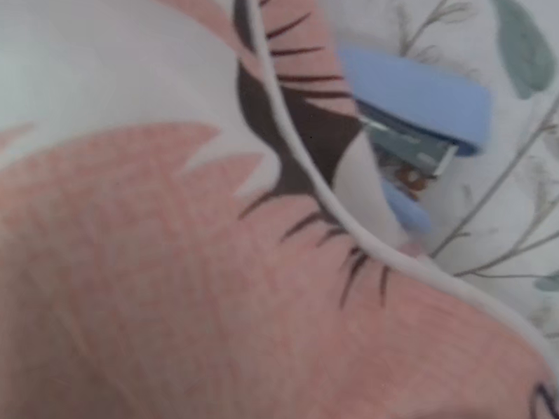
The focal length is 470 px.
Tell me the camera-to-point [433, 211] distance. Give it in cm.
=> 16.5 centimeters
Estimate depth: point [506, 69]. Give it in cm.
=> 16.0 centimeters
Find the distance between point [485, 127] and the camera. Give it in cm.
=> 14.3 centimeters
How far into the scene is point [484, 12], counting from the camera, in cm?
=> 16.2 centimeters
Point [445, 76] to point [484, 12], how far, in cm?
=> 3.2 centimeters
